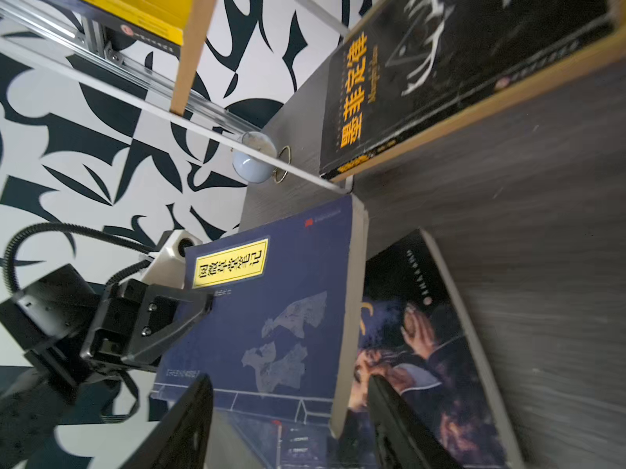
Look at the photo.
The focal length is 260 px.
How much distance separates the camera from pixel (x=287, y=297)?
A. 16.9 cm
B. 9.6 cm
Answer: A.
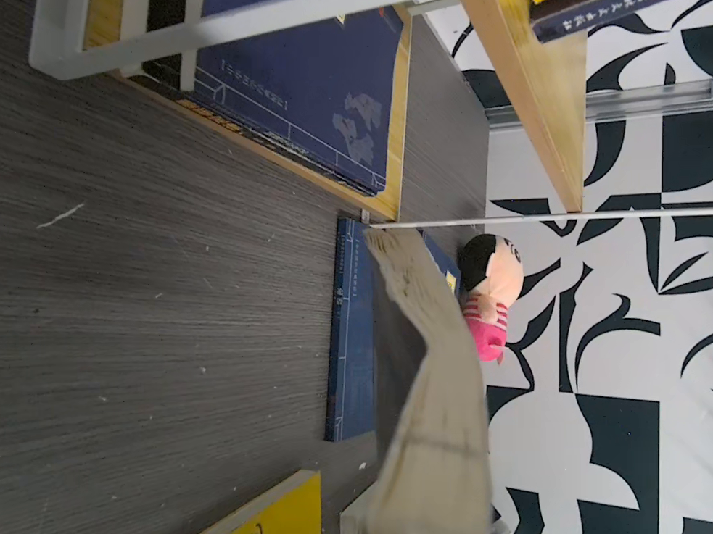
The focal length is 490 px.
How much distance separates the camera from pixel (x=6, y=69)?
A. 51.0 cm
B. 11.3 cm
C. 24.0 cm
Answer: C.
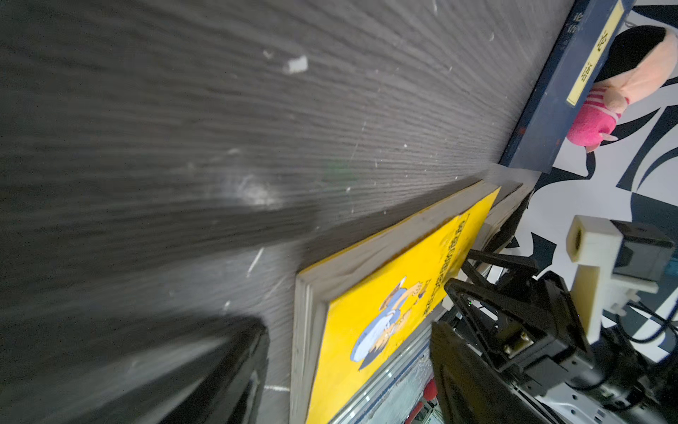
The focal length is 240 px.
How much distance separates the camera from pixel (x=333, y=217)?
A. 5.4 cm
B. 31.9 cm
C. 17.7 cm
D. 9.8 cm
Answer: D.
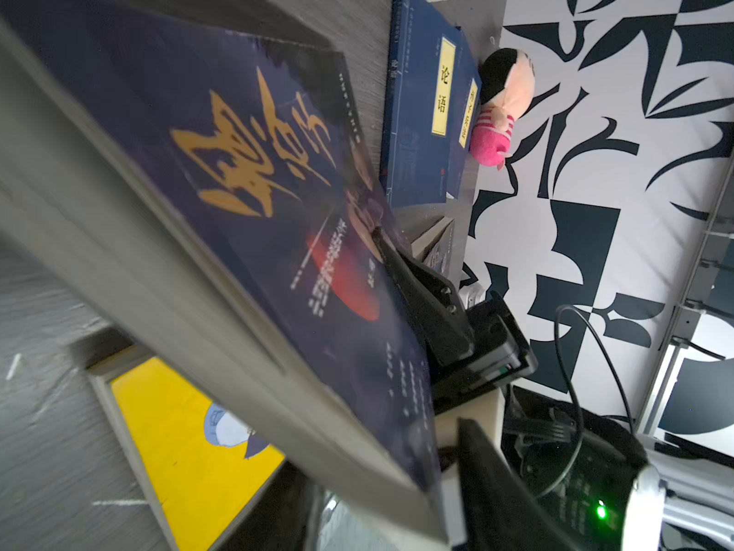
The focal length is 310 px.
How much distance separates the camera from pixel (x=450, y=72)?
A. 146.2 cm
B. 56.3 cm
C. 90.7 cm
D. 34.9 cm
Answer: D.
